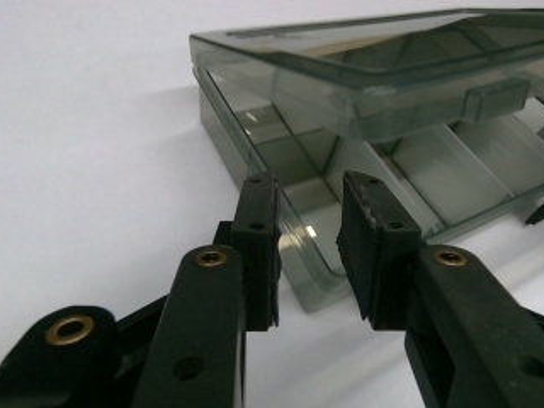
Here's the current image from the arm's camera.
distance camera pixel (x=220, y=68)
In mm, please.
Its depth is about 167 mm.
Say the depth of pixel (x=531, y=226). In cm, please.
Around 20.5 cm.
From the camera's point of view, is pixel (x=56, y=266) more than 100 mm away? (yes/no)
yes
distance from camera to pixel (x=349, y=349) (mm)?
Somewhere near 149 mm.
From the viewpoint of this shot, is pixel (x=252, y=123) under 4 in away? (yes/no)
no
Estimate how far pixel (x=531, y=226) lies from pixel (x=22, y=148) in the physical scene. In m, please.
It comes to 0.273 m.
